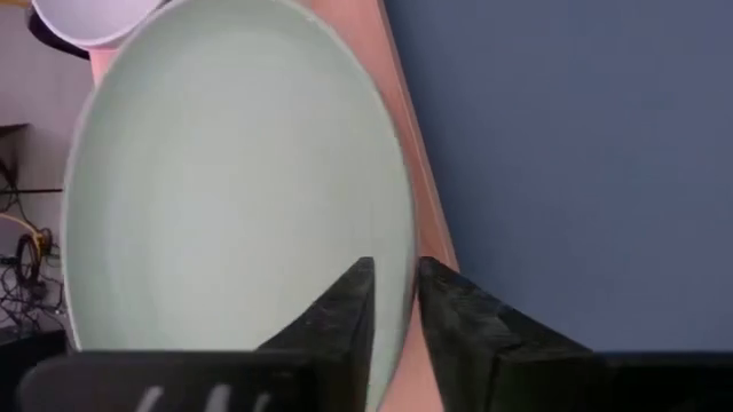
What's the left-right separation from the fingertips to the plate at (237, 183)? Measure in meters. 0.077 meters left, more or less.
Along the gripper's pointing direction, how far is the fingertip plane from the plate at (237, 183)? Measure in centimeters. 8.5 centimeters forward.
